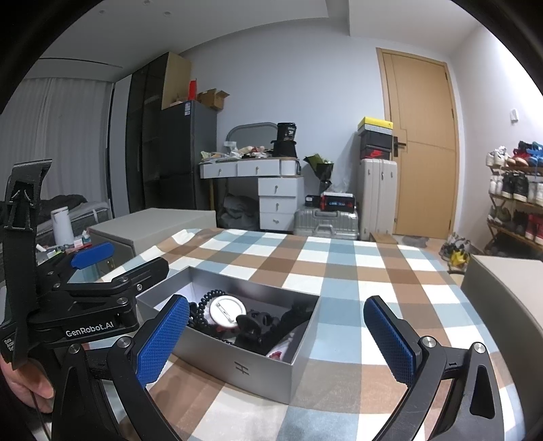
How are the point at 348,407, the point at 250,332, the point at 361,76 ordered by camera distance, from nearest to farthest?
1. the point at 348,407
2. the point at 250,332
3. the point at 361,76

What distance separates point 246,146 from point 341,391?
88.64 inches

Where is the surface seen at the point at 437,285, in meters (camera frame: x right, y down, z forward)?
(0.302, 0.093, 0.304)

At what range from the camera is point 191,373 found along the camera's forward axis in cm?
16.6

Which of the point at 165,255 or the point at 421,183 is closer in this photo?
the point at 165,255

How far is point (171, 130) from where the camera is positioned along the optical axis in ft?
5.884

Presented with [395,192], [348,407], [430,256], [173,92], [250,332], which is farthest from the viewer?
[173,92]

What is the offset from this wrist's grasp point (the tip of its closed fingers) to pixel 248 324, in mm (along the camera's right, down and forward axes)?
(-30, 53, 68)

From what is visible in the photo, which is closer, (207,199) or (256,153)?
(256,153)

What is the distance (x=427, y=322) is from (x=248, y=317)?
242 millimetres

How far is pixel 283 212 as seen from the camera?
1.796m

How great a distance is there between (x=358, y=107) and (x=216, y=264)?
208.9 centimetres

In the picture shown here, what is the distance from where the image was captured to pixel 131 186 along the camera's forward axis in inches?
88.90

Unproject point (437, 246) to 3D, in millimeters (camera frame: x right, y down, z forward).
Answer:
(1564, 105, 1618)

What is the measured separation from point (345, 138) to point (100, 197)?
11.072 ft

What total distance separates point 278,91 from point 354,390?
7.915ft

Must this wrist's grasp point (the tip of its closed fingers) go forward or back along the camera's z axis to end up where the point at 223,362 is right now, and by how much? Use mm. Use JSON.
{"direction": "forward", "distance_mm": 19}

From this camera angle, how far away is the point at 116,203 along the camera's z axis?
94.15 inches

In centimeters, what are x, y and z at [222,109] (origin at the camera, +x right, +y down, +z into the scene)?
(-65.5, -148.0, 207.6)

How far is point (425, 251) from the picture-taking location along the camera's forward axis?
457mm

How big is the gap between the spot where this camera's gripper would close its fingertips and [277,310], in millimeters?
111

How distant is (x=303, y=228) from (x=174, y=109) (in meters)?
1.812

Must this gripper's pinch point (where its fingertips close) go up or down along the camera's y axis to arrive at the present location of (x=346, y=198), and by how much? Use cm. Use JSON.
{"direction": "up", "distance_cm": 29.8}

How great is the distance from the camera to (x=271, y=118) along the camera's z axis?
197.7 centimetres

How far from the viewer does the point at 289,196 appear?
1.736 m

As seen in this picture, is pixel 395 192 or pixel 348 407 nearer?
pixel 348 407

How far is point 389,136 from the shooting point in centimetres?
140.9
